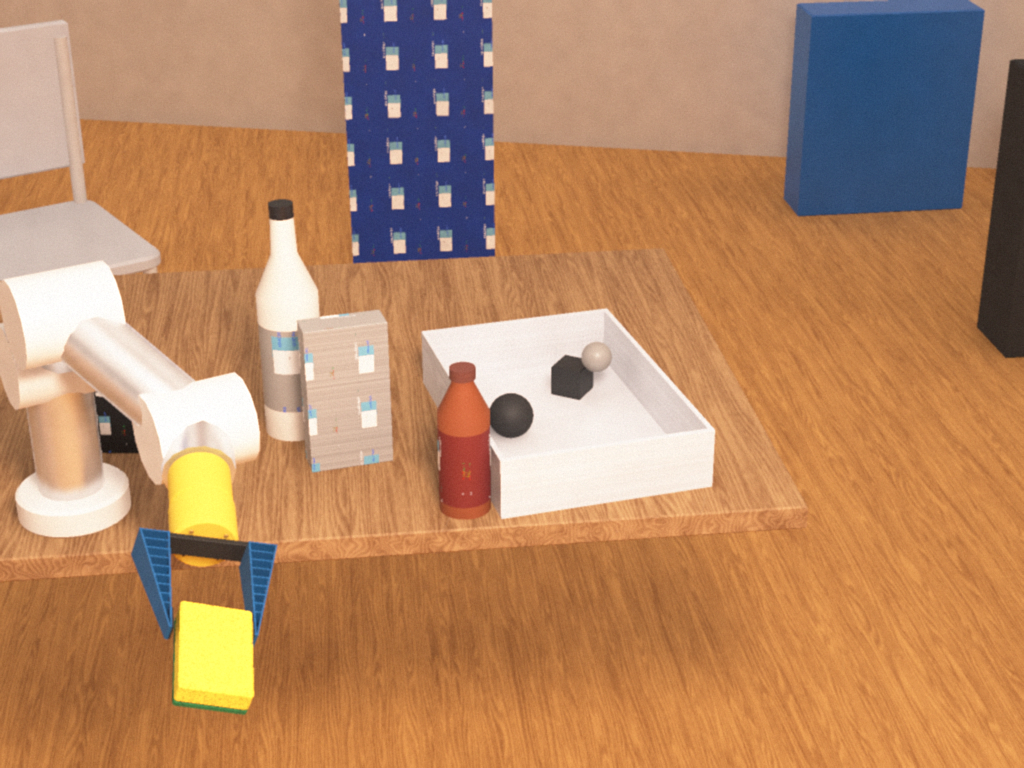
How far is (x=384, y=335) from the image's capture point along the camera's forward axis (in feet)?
6.40

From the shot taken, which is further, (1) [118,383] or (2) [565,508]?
(2) [565,508]

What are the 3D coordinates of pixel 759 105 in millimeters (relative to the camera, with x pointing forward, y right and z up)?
(5263, 787, 886)

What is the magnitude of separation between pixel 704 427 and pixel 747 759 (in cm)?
84.2

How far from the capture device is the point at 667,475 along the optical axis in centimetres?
193.7

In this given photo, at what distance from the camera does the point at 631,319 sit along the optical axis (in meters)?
2.41

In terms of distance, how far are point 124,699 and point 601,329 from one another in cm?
107.4

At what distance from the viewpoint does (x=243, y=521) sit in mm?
1895

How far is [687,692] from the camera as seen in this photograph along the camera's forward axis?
2737 millimetres

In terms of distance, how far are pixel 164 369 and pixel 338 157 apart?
3704 millimetres

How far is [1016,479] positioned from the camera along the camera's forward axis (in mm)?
3383

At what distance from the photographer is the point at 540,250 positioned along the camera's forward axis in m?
4.58

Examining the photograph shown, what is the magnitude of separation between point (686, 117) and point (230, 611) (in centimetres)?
402.6

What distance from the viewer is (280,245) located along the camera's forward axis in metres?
1.99

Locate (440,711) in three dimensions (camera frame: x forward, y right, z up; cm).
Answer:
(269.6, -11.6, -53.3)

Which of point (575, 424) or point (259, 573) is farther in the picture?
point (575, 424)

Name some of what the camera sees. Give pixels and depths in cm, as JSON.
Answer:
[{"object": "cube", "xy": [570, 378], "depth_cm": 215.7}, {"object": "bottle", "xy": [464, 447], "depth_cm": 185.5}]

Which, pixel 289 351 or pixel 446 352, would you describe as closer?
pixel 289 351
